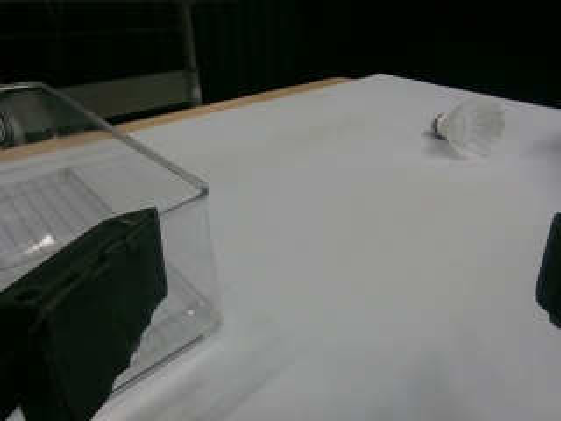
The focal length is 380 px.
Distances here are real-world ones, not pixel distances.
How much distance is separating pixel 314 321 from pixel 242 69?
166.5 cm

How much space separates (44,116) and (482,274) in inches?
13.92

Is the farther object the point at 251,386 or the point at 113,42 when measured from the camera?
the point at 113,42

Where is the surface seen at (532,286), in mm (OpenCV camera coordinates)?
(151, 46, 215)

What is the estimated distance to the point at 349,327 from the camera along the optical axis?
0.194 meters

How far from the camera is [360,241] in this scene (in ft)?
0.842

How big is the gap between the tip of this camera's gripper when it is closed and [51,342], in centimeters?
7.7

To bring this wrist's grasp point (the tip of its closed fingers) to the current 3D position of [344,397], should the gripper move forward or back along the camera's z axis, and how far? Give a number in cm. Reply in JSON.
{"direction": "forward", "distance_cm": 5.0}

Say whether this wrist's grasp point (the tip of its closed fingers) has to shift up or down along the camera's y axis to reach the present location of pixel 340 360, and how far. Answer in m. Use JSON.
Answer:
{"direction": "down", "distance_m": 0.064}

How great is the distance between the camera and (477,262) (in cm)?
23.5

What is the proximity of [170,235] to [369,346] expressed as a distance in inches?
4.24

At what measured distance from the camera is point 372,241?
25.6 centimetres

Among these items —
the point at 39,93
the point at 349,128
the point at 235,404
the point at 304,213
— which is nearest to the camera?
the point at 235,404

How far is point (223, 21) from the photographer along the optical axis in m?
1.596

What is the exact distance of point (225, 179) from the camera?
33.5cm

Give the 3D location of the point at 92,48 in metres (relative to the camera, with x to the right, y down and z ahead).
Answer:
(-0.724, -0.628, 1.526)

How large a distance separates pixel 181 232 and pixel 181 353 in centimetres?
6.7

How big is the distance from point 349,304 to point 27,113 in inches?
11.75

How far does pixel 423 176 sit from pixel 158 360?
269 mm

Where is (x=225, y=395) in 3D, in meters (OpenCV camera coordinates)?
(-0.023, 0.079, 0.164)

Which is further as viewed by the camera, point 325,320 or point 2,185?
point 2,185

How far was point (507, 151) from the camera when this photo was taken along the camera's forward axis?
0.394 m

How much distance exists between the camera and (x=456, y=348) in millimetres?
181

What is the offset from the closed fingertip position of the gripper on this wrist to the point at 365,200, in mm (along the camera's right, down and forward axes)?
(49, -14, 192)

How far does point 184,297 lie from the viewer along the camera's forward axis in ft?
0.555

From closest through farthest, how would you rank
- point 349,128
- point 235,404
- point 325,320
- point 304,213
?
point 235,404
point 325,320
point 304,213
point 349,128

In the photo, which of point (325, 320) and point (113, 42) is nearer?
point (325, 320)
